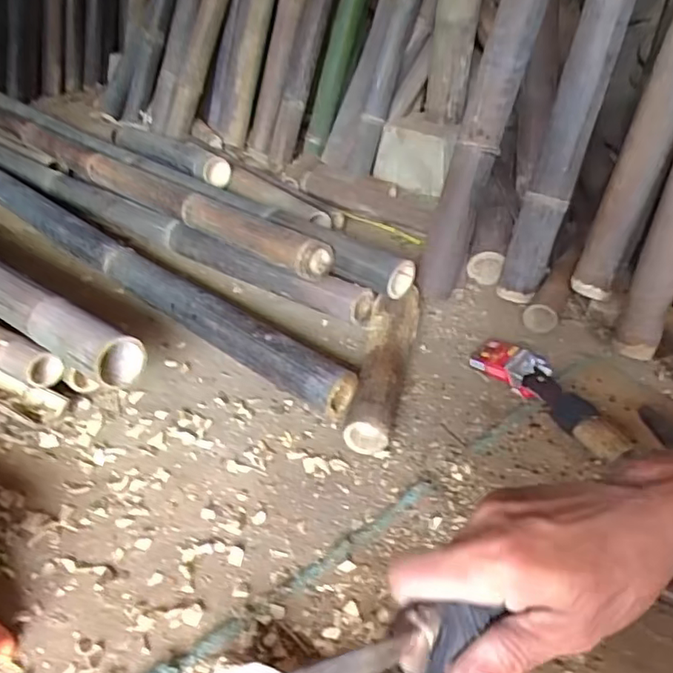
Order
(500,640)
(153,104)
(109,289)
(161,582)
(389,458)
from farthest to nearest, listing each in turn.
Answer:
(153,104) > (109,289) > (389,458) > (161,582) > (500,640)

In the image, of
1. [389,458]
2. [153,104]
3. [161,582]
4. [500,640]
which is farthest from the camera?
[153,104]

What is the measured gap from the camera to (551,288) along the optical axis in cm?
98.5

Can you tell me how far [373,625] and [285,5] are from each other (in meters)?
1.449

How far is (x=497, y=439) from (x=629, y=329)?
30.0 cm

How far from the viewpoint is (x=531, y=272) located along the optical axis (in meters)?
0.985

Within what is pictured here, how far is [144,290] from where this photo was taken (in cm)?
94.7

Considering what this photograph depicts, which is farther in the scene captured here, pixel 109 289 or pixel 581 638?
pixel 109 289

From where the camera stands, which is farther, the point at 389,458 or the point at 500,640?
the point at 389,458

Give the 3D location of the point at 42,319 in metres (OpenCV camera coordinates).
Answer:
(-0.380, -0.023, 0.743)

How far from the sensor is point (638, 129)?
837 millimetres

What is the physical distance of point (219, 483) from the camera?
0.690m

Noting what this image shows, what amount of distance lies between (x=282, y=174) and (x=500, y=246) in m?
0.616

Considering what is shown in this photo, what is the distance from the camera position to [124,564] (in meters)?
0.600

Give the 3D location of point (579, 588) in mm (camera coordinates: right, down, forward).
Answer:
(113, 117, 268)

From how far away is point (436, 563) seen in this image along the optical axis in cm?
28.2

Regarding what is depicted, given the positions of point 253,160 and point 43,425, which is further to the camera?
point 253,160

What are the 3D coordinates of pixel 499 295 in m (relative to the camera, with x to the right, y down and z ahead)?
(0.288, -0.073, 1.014)

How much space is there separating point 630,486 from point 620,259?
720 millimetres

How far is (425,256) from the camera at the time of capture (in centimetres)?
99.1

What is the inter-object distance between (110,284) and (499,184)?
798 mm

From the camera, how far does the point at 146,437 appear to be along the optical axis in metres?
0.744

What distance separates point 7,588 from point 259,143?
4.390ft
